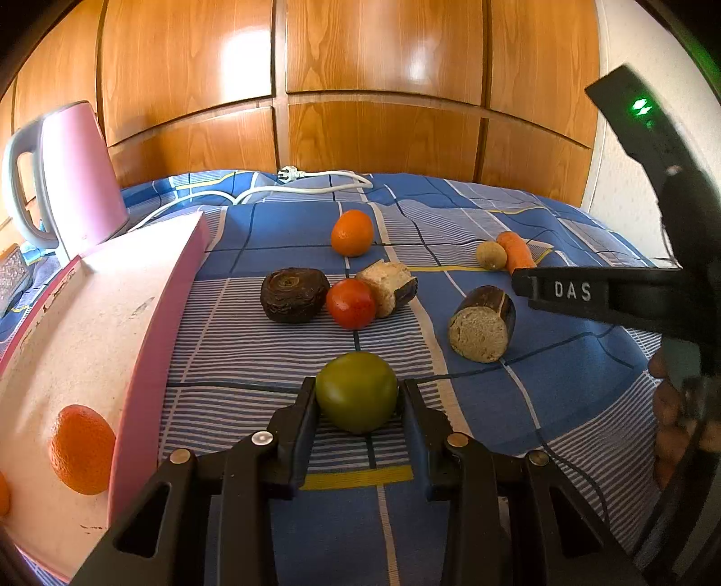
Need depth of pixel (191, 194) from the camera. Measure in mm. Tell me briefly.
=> 389 mm, roughly.
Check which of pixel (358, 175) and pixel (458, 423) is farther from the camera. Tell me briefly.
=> I'd go with pixel (358, 175).
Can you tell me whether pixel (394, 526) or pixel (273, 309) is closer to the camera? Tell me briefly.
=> Pixel (394, 526) is nearer the lens.
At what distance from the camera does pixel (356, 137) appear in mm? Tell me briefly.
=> I'd estimate 412 mm.
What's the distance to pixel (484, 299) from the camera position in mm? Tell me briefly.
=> Close to 129 mm.
